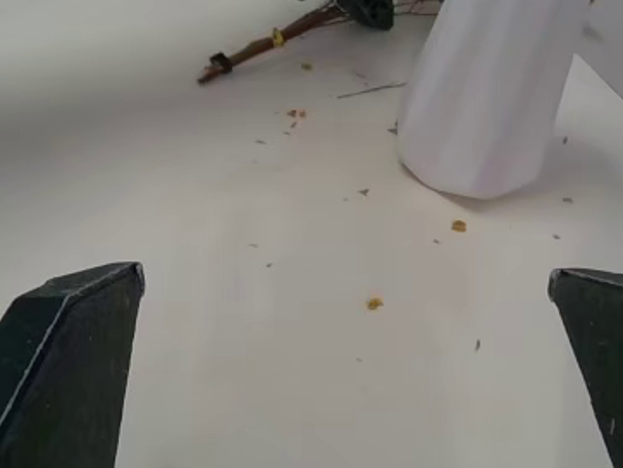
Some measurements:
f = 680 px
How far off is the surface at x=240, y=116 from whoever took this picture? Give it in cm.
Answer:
36.2 cm
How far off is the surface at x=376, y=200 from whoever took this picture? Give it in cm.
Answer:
33.6 cm
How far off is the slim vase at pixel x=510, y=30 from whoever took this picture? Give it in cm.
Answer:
27.8 cm
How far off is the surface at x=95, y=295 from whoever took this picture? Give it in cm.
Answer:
8.4 cm
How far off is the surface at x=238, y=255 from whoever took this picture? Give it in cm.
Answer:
30.0 cm
